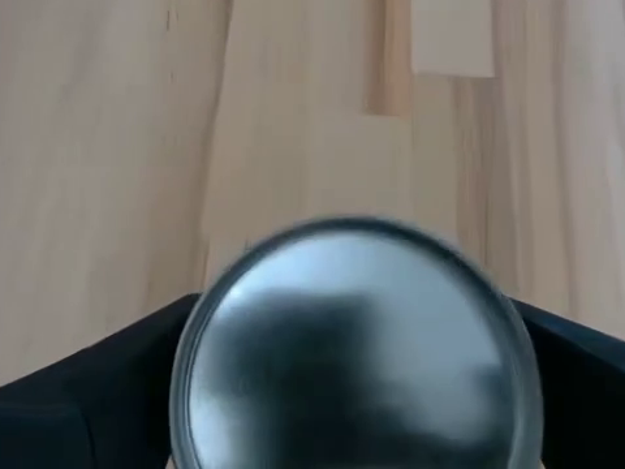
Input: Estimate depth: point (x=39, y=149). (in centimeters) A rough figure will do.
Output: 19 cm
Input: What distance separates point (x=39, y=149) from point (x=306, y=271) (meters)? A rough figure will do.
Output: 0.17 m
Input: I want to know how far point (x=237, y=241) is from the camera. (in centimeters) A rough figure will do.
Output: 18 cm
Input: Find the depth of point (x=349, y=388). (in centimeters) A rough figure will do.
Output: 8 cm
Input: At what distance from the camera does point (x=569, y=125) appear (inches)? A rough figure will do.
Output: 8 in
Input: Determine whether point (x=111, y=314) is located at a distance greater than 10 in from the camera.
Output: no
